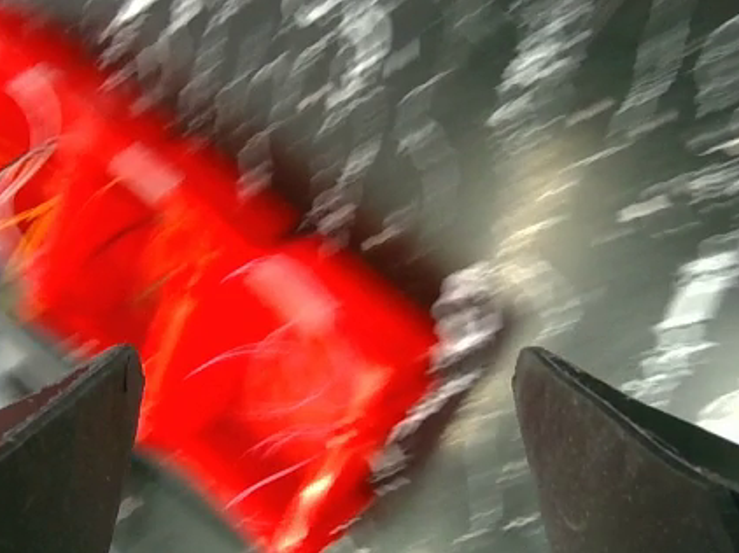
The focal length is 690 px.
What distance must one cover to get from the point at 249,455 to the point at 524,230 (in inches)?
8.80

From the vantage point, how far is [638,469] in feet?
0.305

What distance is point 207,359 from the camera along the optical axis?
1.263 feet

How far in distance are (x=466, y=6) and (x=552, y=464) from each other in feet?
0.865

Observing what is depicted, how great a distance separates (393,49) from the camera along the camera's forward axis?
35.8 cm

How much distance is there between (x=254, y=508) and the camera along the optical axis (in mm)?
406

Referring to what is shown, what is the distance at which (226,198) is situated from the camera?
1.279ft

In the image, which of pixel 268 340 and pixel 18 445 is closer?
pixel 18 445

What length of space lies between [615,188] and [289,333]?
0.199 metres

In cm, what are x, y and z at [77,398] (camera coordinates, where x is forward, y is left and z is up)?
(11.1, 4.8, -2.0)

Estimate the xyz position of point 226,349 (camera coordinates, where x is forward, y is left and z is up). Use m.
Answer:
(0.393, 0.083, -0.042)

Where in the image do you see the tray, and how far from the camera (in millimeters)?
[345,354], 300 millimeters

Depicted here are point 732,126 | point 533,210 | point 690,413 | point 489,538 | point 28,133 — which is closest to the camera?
point 732,126

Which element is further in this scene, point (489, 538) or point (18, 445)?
point (489, 538)

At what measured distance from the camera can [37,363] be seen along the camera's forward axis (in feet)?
1.949

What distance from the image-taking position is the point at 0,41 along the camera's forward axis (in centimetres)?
44.3

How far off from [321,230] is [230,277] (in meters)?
0.085

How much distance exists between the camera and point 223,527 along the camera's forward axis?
0.478m
